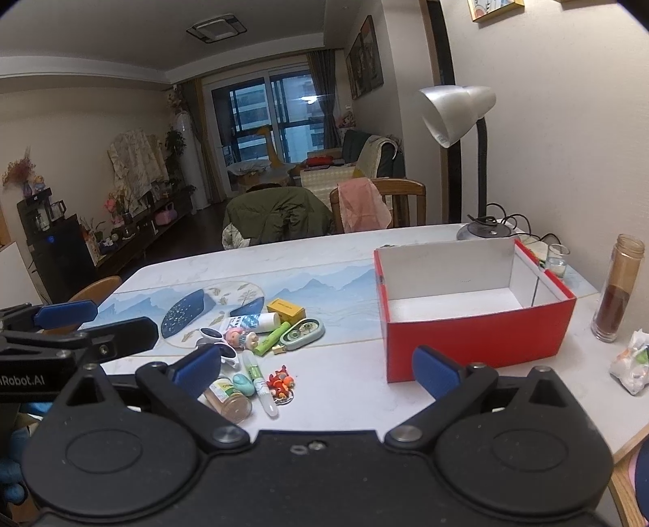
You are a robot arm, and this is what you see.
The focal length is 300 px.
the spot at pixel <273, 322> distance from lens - 0.51 meters.
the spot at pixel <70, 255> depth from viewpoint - 1.90 meters.
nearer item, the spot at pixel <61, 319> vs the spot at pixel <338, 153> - The spot at pixel <61, 319>.
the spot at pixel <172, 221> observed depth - 3.81 meters.
